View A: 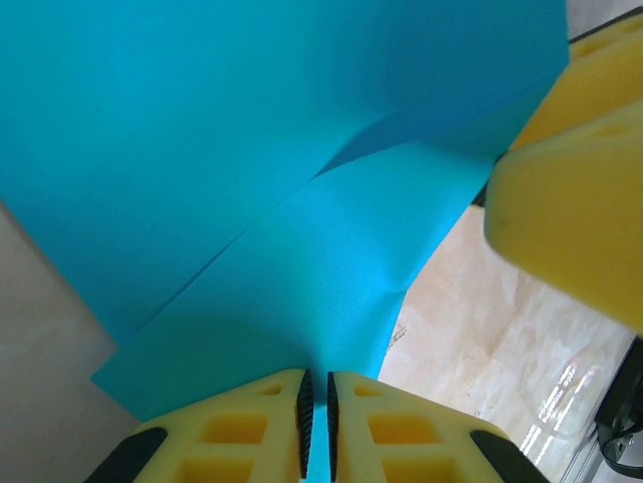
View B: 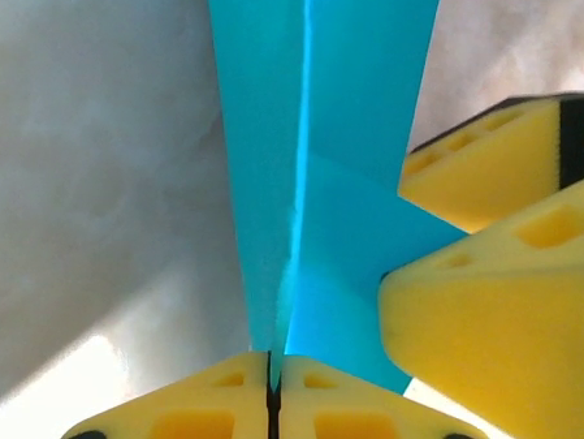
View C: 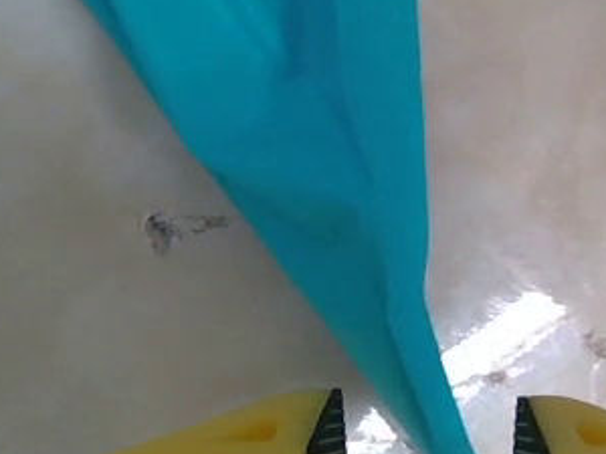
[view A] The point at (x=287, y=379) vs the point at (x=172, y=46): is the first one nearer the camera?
No.

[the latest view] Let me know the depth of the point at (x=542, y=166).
Roughly 13.4 centimetres from the viewpoint.

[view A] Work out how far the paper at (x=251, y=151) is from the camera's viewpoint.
It's about 7.0 centimetres away.

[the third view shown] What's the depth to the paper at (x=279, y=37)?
I'd say 11.8 centimetres.

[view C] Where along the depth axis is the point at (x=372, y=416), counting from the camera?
13.2 centimetres or so.

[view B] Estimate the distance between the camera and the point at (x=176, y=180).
Depth: 11.9 centimetres.

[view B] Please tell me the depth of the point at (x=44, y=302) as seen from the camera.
About 10.2 centimetres.

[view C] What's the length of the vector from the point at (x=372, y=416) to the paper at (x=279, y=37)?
I get 6.2 centimetres.

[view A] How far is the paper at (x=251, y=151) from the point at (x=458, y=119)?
About 4.5 centimetres, straight-line.

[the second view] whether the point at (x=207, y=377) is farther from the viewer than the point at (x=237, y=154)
No.

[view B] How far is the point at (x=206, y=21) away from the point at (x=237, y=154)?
It's about 3.4 centimetres.

